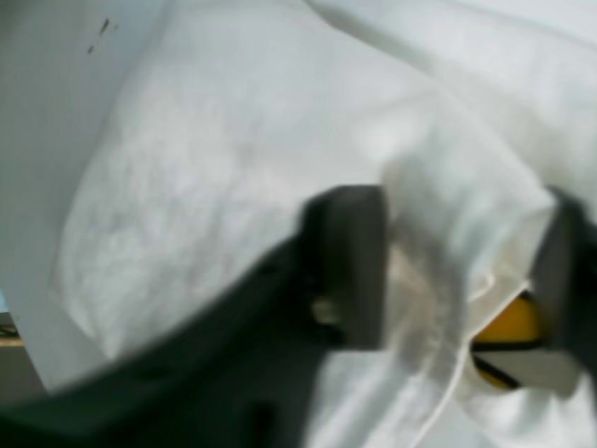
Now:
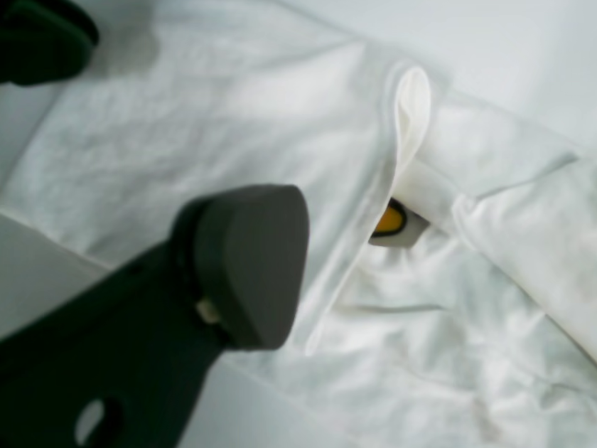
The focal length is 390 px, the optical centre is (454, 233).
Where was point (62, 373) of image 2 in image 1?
on the gripper
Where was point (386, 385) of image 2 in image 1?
out of view
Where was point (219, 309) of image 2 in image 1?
on the gripper
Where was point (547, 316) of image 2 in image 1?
out of view
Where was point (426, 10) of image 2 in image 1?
out of view
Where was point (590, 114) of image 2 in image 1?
out of view
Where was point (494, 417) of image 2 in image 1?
out of view
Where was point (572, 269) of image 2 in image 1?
out of view
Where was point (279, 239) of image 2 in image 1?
on the gripper
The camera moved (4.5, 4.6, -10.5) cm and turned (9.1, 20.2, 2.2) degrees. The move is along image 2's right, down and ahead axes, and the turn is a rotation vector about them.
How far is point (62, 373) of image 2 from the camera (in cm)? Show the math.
Match in image 1: it moves with the camera, so can't triangulate
Depth ≈ 4.5 cm
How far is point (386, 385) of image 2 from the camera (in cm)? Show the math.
Match in image 1: out of view, so can't triangulate
Depth ≈ 23.2 cm
